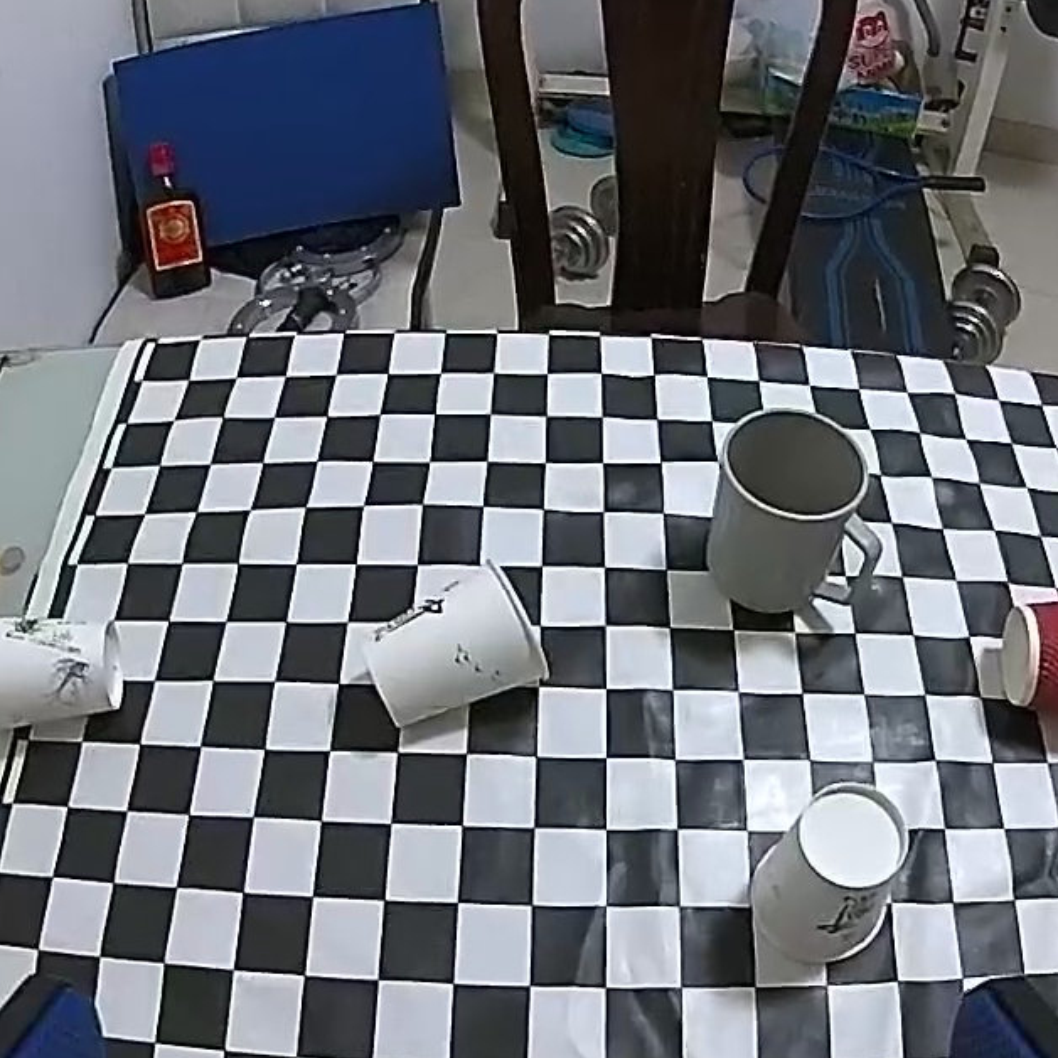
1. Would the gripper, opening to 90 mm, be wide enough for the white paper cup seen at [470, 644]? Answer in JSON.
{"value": true}
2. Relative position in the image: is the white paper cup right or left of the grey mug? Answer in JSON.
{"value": "left"}
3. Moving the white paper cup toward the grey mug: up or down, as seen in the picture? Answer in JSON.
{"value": "up"}
